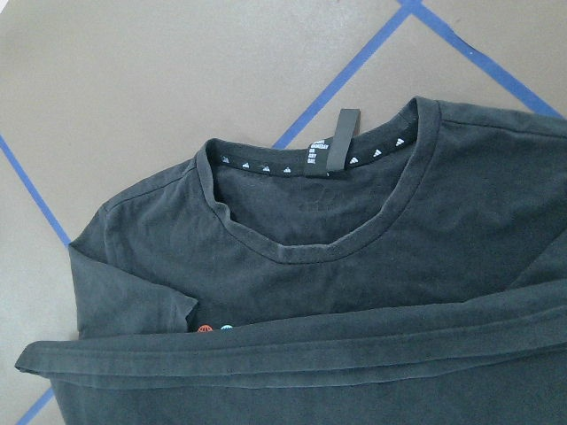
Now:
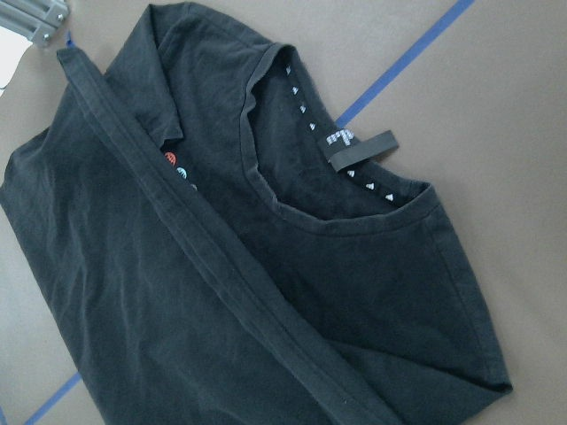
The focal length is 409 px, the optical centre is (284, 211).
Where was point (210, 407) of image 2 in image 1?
out of view
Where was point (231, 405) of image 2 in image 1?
out of view
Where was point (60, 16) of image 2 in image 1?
out of view
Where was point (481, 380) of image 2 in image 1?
out of view
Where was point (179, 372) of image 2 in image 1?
out of view
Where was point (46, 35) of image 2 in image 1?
out of view
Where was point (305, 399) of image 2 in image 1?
out of view
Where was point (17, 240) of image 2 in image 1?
out of view
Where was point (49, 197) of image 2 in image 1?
out of view
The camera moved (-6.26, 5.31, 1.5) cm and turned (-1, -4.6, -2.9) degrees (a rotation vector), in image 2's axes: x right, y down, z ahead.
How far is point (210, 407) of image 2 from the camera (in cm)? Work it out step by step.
Match in image 1: out of view, so can't triangulate
Estimated depth ≈ 39.1 cm
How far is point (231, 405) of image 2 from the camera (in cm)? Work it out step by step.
Match in image 1: out of view, so can't triangulate
Estimated depth ≈ 38.2 cm
